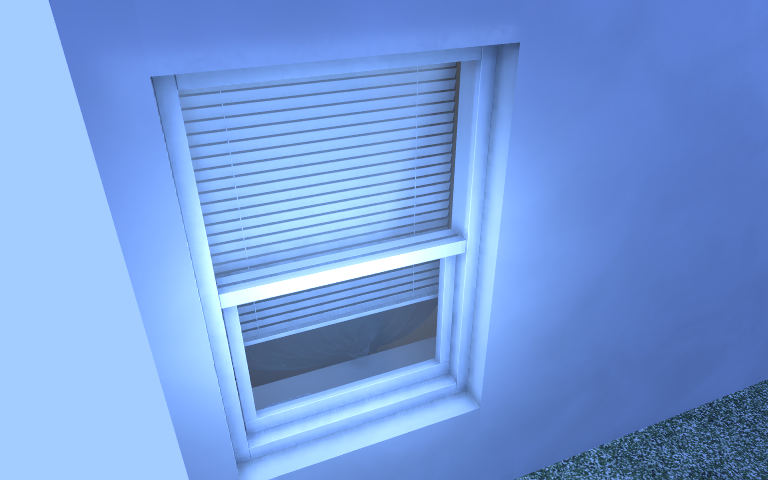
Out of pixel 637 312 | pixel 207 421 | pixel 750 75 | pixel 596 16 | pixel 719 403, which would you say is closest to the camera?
pixel 596 16

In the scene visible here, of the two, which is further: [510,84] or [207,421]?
[207,421]

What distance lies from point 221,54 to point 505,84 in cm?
53.7

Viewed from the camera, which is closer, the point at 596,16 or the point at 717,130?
the point at 596,16

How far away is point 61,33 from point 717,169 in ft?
4.664

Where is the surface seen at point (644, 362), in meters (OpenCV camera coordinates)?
(0.795, 0.374, 1.657)

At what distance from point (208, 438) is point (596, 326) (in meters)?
1.021

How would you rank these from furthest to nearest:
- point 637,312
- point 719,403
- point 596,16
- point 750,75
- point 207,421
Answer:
1. point 719,403
2. point 637,312
3. point 750,75
4. point 207,421
5. point 596,16

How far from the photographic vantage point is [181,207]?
96.1 centimetres

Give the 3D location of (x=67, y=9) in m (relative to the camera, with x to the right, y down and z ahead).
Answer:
(-0.413, -0.301, 0.710)

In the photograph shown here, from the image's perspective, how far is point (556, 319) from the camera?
1.397 metres

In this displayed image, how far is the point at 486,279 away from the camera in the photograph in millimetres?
1277

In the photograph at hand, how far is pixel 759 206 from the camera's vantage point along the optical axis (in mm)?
1506

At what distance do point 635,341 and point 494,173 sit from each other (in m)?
0.792

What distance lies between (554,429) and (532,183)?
0.869 m

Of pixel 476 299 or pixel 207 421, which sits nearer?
pixel 207 421

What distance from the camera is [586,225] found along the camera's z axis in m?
1.276

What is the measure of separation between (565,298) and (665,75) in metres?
0.560

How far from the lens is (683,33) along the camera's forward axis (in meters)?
1.119

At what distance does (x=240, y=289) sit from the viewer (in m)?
1.092

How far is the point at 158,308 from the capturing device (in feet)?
3.142

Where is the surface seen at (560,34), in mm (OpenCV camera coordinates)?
(328, -382, 1009)

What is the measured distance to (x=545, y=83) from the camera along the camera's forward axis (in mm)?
1047
